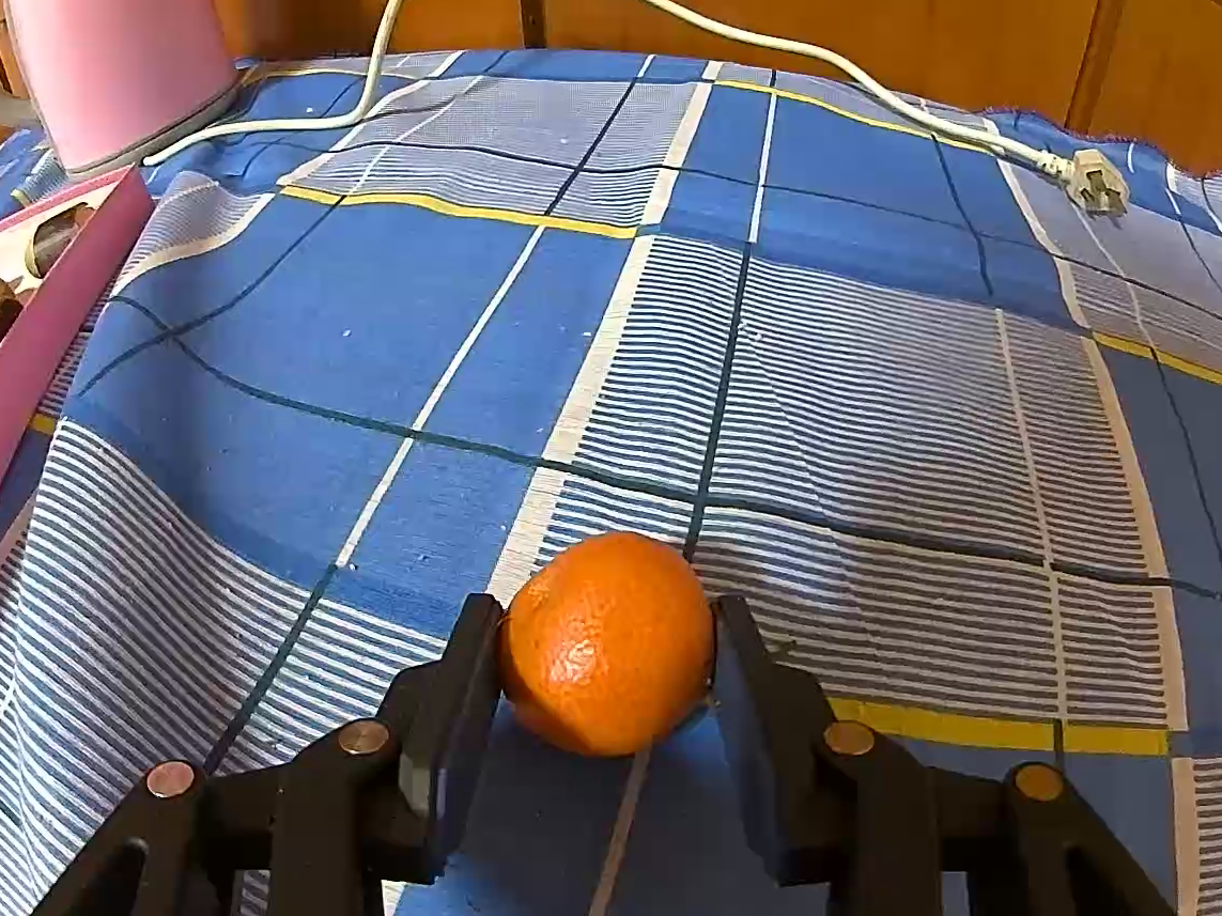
Q: Do you know how wide the orange at [608, 634] is? Reply in plain English.
A: Close to 3.7 centimeters.
Q: Can you estimate how far the orange at [608, 634] is from the plug at [1096, 185]? Reply in plain English.
A: Around 34.0 centimeters.
Q: Looking at this photo, what's the depth of the orange at [608, 634]? Reply in plain English.
A: It's roughly 10.1 centimeters from the lens.
